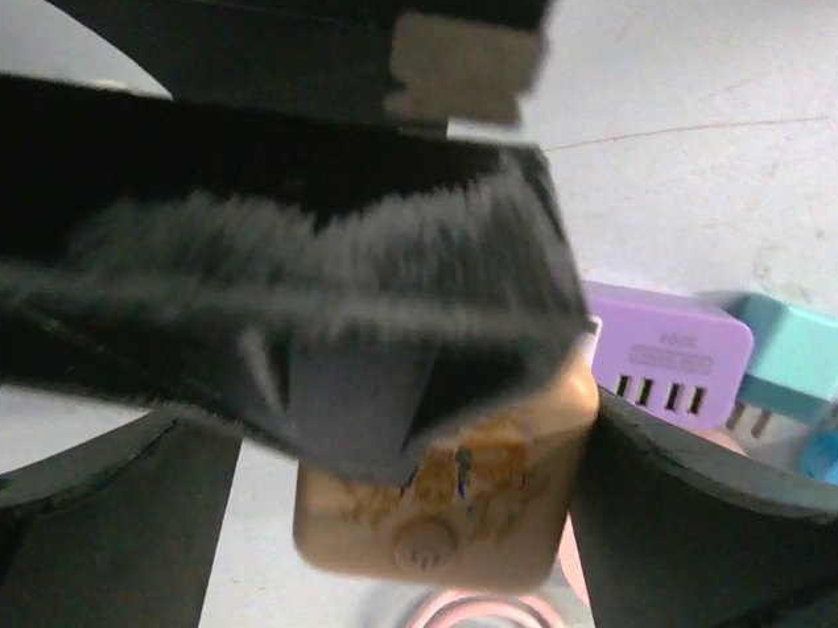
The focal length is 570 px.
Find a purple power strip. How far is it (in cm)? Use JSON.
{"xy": [676, 345], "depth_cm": 22.8}
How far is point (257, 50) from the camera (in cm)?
9.4
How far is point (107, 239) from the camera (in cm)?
3.9
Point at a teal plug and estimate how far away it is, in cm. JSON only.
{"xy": [804, 351], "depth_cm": 22.9}
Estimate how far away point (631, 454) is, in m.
0.10
